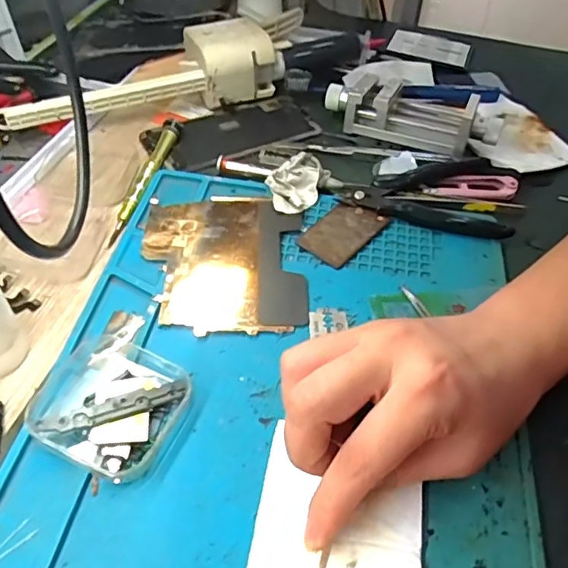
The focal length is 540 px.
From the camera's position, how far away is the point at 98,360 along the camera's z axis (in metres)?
0.292

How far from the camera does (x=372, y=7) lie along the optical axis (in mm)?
585

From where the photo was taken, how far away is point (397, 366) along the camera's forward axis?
0.722ft

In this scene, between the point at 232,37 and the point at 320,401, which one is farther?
the point at 232,37

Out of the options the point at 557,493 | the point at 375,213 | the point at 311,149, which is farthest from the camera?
the point at 311,149

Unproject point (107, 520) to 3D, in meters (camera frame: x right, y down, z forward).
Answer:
(-0.078, 0.105, 0.241)

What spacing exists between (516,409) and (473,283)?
11.4cm

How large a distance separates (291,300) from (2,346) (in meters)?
0.159

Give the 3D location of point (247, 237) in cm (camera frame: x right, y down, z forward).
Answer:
(-2.4, -3.1, 35.7)

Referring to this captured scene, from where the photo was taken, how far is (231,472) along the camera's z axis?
0.847ft

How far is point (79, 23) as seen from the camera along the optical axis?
554 millimetres

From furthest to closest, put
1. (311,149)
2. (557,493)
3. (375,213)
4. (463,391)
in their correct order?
(311,149), (375,213), (557,493), (463,391)

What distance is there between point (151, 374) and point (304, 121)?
0.269m

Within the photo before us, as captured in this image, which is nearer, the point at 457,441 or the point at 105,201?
the point at 457,441

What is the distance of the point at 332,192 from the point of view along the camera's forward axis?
1.294 feet

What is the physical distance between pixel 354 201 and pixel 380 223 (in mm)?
25

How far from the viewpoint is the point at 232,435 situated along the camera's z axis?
27.1 cm

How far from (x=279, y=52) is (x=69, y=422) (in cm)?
34.2

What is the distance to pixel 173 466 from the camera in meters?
0.257

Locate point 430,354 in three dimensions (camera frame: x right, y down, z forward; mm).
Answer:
(60, 29, 221)

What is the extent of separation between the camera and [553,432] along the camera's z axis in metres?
0.273

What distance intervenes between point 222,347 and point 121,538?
0.107 meters

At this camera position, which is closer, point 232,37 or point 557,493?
point 557,493
